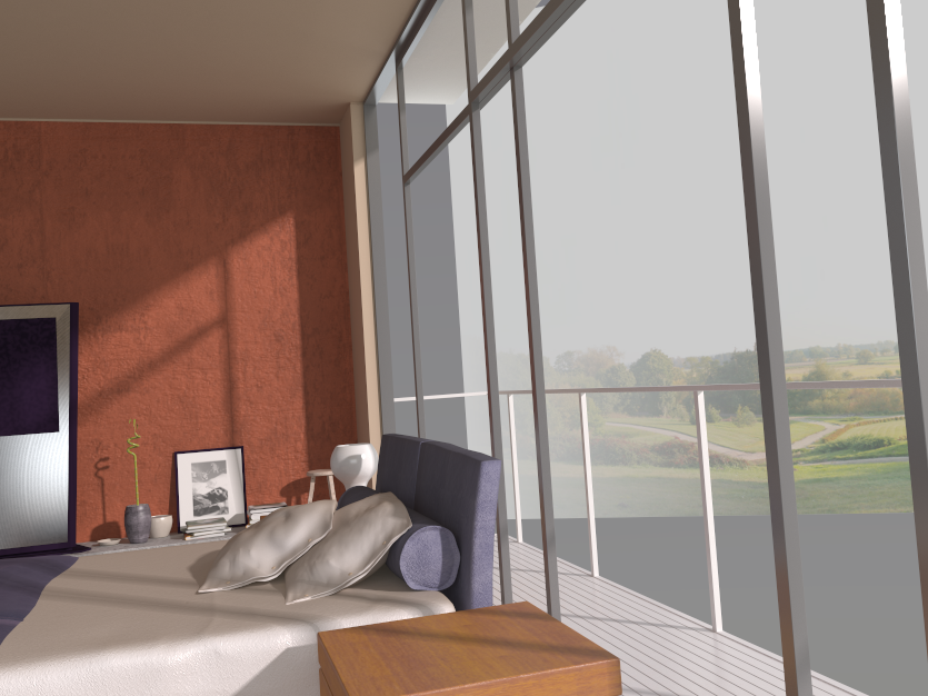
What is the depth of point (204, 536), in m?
6.523
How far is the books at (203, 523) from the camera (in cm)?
654.4
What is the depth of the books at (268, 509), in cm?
666.0
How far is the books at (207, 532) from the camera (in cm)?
655.0
